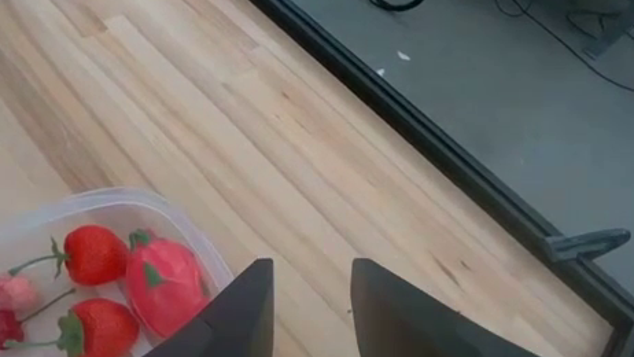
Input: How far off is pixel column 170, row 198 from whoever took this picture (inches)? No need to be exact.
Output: 13 in
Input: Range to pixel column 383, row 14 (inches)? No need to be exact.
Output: 83 in
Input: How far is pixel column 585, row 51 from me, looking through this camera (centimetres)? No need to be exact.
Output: 245 cm
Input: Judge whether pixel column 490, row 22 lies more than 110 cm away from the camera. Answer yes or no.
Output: yes
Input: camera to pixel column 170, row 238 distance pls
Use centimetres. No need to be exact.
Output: 29 cm
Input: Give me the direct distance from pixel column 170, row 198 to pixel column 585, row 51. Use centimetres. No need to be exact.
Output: 268 cm
